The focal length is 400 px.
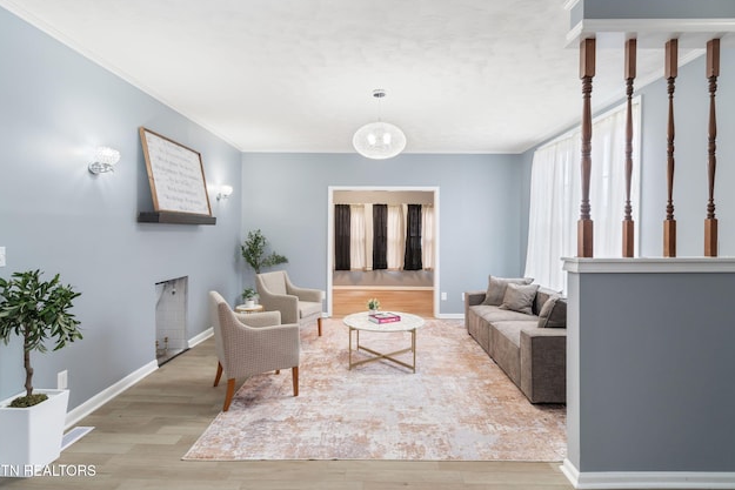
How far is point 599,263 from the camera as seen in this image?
7.00 feet

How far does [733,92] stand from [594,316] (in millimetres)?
1848

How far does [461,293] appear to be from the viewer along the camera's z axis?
6414 mm

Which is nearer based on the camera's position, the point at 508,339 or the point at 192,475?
the point at 192,475

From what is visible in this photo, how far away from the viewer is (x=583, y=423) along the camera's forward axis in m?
2.17

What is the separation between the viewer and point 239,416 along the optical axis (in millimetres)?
2929

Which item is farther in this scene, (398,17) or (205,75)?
(205,75)

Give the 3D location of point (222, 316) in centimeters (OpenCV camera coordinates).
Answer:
(-110, 55, 306)

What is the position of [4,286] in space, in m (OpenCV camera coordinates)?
(-1.93, 0.22, 2.13)

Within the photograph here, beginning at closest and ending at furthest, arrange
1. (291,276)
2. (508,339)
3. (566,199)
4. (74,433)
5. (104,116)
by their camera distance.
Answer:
(74,433), (104,116), (508,339), (566,199), (291,276)

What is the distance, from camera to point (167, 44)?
281 centimetres

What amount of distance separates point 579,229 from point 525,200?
409 cm

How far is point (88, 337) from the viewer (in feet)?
9.76

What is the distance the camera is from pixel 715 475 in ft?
7.07

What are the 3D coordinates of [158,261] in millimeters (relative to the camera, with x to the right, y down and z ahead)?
(-2047, 161, 3926)

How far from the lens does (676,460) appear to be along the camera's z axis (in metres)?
2.17

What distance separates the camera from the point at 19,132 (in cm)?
240

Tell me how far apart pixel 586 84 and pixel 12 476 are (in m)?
3.76

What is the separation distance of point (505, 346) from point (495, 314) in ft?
2.73

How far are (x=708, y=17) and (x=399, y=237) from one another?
759 cm

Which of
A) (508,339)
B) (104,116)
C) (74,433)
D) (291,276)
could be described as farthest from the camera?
(291,276)

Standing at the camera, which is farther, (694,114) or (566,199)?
(566,199)

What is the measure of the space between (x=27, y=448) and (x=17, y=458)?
9 cm
